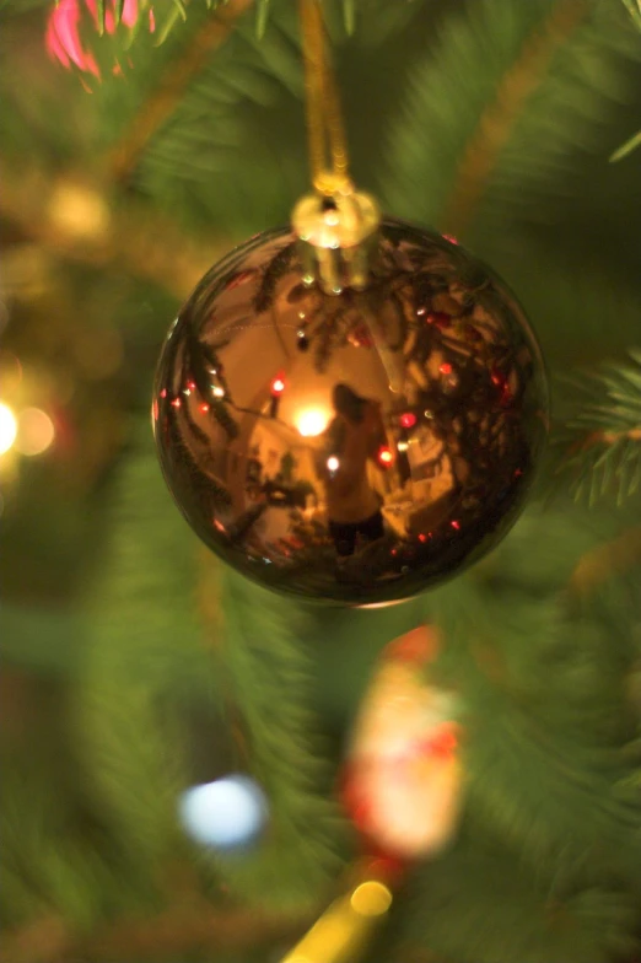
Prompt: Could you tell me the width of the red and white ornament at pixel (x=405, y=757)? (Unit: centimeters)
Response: 2.7 centimetres

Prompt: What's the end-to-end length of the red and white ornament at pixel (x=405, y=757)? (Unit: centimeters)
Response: 5.8 centimetres

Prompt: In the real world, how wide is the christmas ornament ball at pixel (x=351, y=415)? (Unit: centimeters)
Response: 5.6 centimetres

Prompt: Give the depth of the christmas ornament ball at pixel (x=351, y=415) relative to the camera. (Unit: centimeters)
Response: 17.0 centimetres

